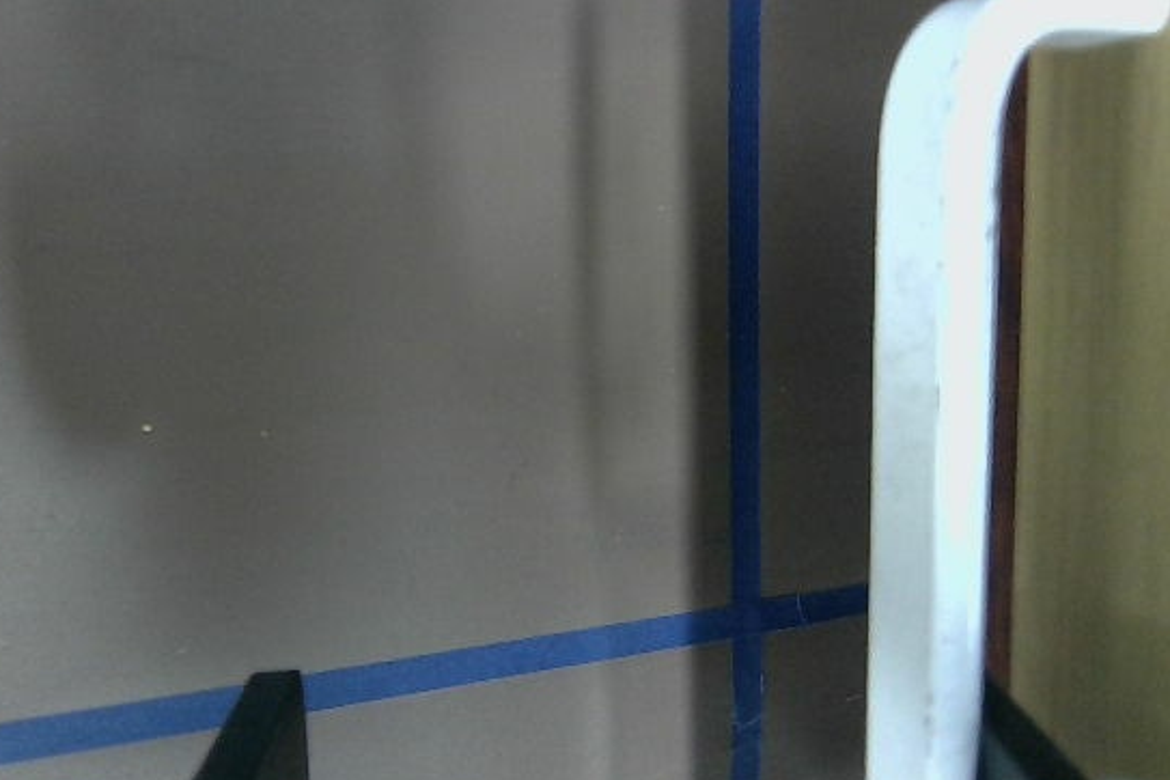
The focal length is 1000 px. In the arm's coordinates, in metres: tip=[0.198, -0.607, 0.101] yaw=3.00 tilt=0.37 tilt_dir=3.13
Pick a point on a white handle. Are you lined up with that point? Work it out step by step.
White handle: at (953, 76)
Going straight down, the gripper lands at: (432, 529)
Error right in the image ≈ 0.025 m
Error up in the image ≈ 0.088 m
Image right, in the arm's axes = (cos(yaw), sin(yaw)) = (cos(3.00), sin(3.00)) = (-0.990, 0.141)
Image up, in the arm's axes = (-sin(yaw), cos(yaw)) = (-0.141, -0.990)
Move = error right × image right + error up × image up = 0.025 × (-0.990, 0.141) + 0.088 × (-0.141, -0.990) = (-0.037, -0.084) m
Goal = tip + move = (0.198, -0.607) + (-0.037, -0.084) = (0.161, -0.691) m
Length of the move = √((-0.037)² + (-0.084)²) = 0.092 m
Lined up (within 0.02 m)? 0.092 ≥ 0.02, so no
